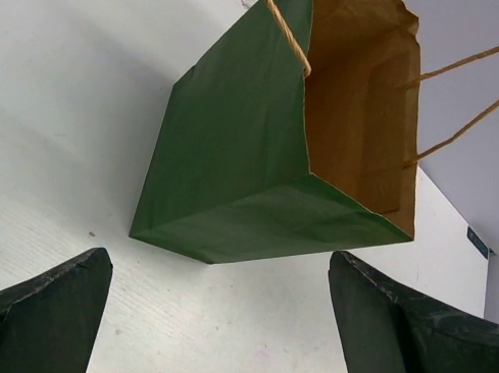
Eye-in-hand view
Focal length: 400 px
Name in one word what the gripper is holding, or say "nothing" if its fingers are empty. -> Nothing
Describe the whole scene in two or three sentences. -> A green paper bag with a brown interior and twisted cord handles lies tipped on a white surface, its open top facing the upper right. Two black gripper fingers reach in from the bottom corners of the view. A small dark rectangular mark or label is visible near the right edge.
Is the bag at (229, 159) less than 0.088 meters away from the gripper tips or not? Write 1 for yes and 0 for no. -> 0
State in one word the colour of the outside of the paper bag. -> Green
